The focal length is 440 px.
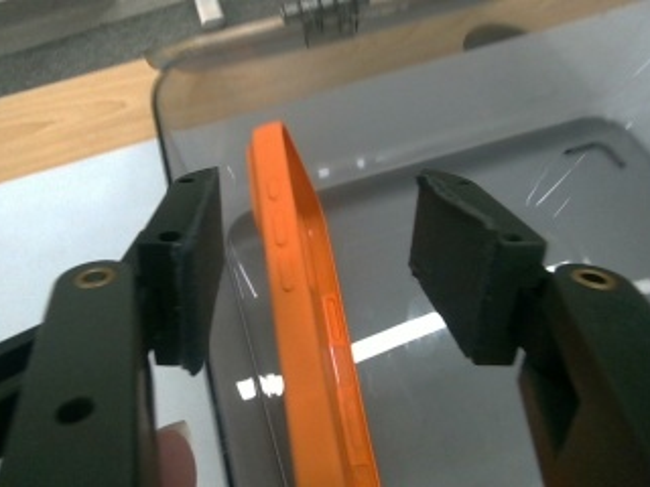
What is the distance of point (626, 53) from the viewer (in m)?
0.276

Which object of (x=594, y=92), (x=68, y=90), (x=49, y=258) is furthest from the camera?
(x=68, y=90)

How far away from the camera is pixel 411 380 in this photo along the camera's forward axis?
0.185 meters

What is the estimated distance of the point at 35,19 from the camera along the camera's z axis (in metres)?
1.243

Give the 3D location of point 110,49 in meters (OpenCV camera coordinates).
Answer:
(-0.607, -0.549, 1.197)

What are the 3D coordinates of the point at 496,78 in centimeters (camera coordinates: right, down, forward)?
(10.0, -9.7, 26.6)

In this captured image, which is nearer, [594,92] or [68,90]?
[594,92]

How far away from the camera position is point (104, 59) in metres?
1.178

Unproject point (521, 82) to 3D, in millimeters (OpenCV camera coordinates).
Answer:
(113, -94, 264)

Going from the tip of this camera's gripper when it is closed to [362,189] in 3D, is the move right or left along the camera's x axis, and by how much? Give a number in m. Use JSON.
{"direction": "right", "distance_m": 0.023}

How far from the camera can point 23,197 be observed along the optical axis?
0.751 feet

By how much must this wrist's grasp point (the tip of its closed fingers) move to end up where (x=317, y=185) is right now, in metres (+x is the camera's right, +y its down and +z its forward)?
(0.000, -0.025, 0.121)

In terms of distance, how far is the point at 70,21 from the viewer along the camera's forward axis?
48.92 inches

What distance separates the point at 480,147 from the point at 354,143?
0.218 ft

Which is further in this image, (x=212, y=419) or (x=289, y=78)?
(x=289, y=78)

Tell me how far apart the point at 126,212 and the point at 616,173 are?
25.2 centimetres

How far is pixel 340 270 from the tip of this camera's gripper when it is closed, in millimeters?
102

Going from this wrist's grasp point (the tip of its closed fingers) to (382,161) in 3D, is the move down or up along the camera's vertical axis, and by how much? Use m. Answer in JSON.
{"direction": "up", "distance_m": 0.039}

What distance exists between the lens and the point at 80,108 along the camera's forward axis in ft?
0.936

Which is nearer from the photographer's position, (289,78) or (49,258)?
(49,258)

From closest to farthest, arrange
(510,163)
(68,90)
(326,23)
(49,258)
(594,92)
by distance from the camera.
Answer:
(326,23) → (49,258) → (510,163) → (594,92) → (68,90)

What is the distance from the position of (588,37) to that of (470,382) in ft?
0.758

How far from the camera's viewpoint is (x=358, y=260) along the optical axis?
8.28 inches

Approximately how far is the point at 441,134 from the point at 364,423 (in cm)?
15.5

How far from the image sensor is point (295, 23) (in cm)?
14.6

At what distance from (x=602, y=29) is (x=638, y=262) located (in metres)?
0.163
